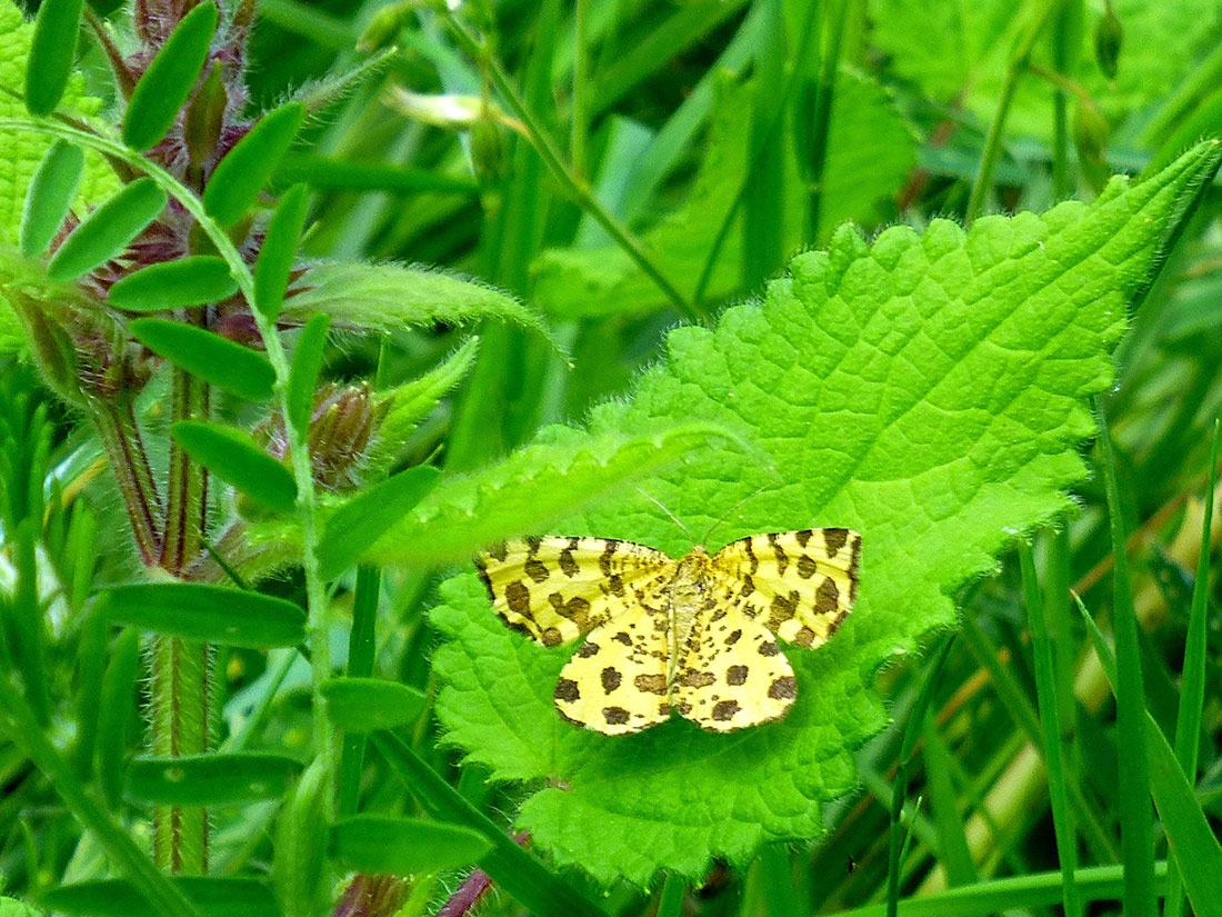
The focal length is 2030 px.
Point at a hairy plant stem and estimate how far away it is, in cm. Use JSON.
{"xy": [181, 657], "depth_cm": 20.1}
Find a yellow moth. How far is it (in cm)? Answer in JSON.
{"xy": [677, 620], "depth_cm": 20.3}
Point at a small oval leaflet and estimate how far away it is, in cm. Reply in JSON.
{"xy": [206, 613], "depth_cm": 17.5}
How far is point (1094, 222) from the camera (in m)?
0.20
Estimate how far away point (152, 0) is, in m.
0.20
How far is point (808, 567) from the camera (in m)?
0.20
